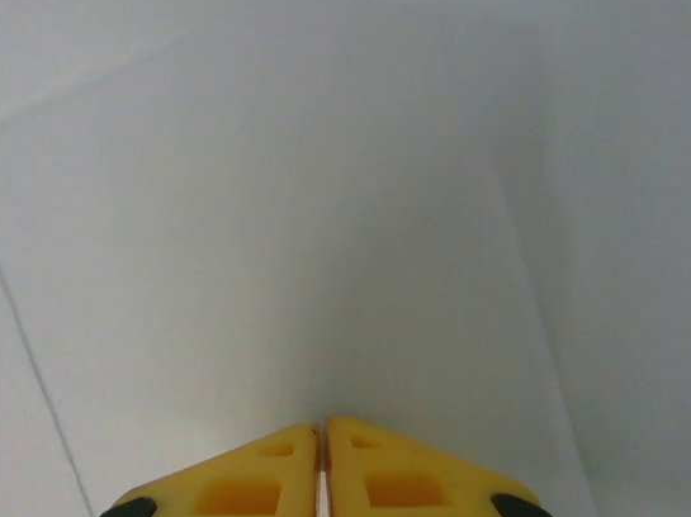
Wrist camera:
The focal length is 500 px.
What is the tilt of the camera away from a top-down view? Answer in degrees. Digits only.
13

